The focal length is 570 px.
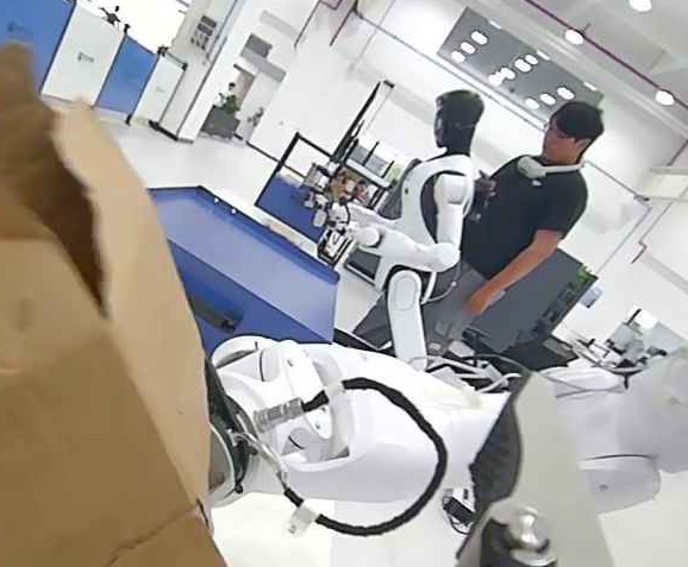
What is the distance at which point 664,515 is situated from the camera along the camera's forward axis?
204.35 inches

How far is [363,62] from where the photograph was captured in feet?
25.174

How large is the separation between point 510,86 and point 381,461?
8.127 m

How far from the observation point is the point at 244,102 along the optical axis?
771.3 cm

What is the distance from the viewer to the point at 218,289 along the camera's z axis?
77.0cm

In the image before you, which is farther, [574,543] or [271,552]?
[271,552]

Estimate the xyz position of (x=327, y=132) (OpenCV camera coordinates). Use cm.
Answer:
(-22.2, -194.3, 776.1)

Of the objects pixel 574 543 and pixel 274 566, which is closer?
pixel 574 543

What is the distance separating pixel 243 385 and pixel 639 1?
7.693 meters

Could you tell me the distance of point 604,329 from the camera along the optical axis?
765.6 centimetres

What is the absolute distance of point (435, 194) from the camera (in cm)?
238.7

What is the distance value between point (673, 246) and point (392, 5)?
14.547 feet

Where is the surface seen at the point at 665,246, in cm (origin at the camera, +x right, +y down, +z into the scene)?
(372.5, -40.7, 762.4)

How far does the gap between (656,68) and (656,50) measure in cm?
26.2

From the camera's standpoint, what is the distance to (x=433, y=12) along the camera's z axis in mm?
7727

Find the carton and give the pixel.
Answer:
(29,376)

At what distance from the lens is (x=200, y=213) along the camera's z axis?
113.0cm
